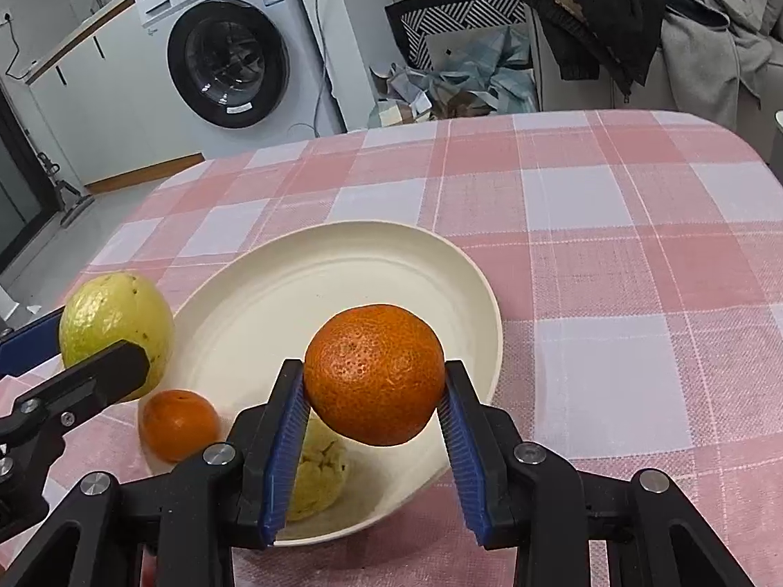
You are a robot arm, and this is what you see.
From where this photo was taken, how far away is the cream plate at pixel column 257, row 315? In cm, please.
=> The distance between the camera and the cream plate at pixel column 257, row 315 comes out to 27.4 cm.
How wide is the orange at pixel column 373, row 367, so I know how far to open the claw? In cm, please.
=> The real width of the orange at pixel column 373, row 367 is roughly 3.8 cm.
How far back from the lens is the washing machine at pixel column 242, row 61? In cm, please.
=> The washing machine at pixel column 242, row 61 has a depth from the camera of 154.6 cm.
